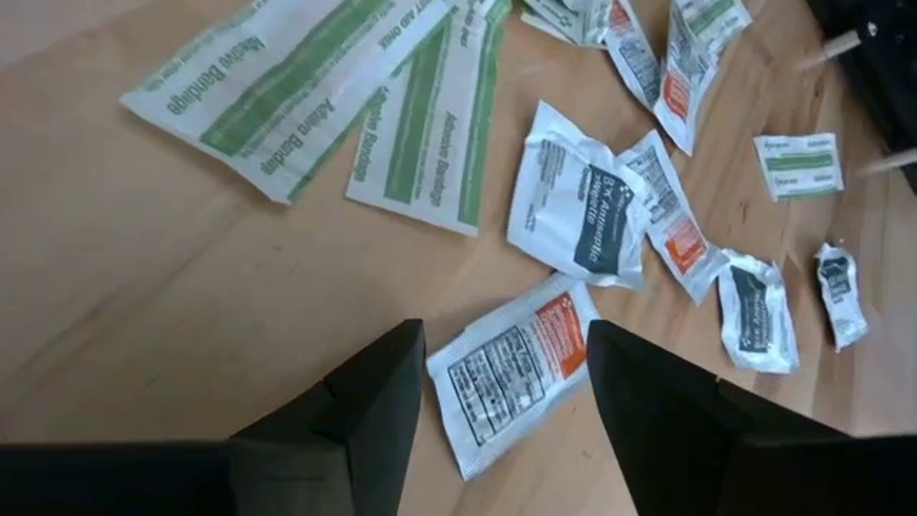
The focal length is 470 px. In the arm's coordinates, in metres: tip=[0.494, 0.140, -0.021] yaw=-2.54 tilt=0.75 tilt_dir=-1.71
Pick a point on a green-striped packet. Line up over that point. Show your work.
Green-striped packet: pixel (421, 151)
Spot straight below the gripper: (475, 335)
Offset right in the image ≈ -0.015 m
Offset up in the image ≈ 0.049 m
Image right, in the arm's axes = (cos(yaw), sin(yaw)) = (cos(-2.54), sin(-2.54)) = (-0.824, -0.566)
Image up, in the arm's axes = (-sin(yaw), cos(yaw)) = (0.566, -0.824)
Move = offset right × image right + offset up × image up = -0.015 × (-0.824, -0.566) + 0.049 × (0.566, -0.824) = (0.040, -0.032) m
Target = tip + move = (0.494, 0.140) + (0.040, -0.032) = (0.534, 0.108) m
Distance to move = √(0.040² + (-0.032)²) = 0.051 m
Lined up already (within 0.02 m)? 0.051 ≥ 0.02, so no
